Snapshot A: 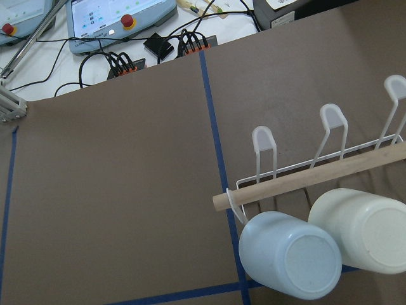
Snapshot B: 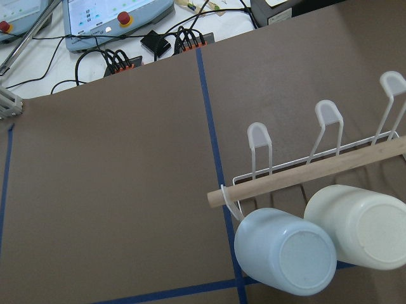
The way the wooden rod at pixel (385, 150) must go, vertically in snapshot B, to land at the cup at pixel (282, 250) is down.
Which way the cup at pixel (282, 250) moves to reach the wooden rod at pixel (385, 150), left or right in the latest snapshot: right.
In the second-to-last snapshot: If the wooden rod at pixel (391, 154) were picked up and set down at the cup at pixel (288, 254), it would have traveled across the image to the left.
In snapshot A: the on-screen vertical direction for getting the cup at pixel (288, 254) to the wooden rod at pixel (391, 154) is up
